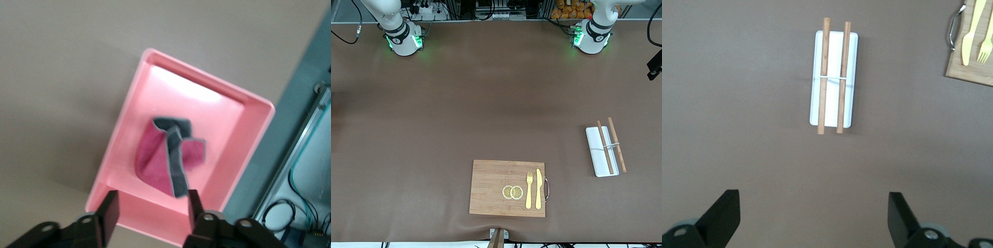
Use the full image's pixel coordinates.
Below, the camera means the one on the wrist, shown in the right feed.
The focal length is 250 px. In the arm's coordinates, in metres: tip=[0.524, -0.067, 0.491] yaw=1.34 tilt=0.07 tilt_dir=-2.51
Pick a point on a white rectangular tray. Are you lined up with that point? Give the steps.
White rectangular tray: at (834, 78)
Going straight down, the gripper lands at: (835, 130)
Gap right in the image ≈ -0.001 m
Gap up in the image ≈ 0.118 m
Image right, in the arm's axes = (cos(yaw), sin(yaw)) = (cos(1.34), sin(1.34)) = (0.229, 0.973)
Image up, in the arm's axes = (-sin(yaw), cos(yaw)) = (-0.973, 0.229)
Move = gap right * image right + gap up * image up = -0.001 * (0.229, 0.973) + 0.118 * (-0.973, 0.229) = (-0.115, 0.026) m
New position = tip + move = (0.524, -0.067) + (-0.115, 0.026) = (0.409, -0.041) m
Length of the move = sqrt((-0.115)^2 + 0.026^2) = 0.118 m
Lined up (within 0.02 m)? 0.118 >= 0.02, so no
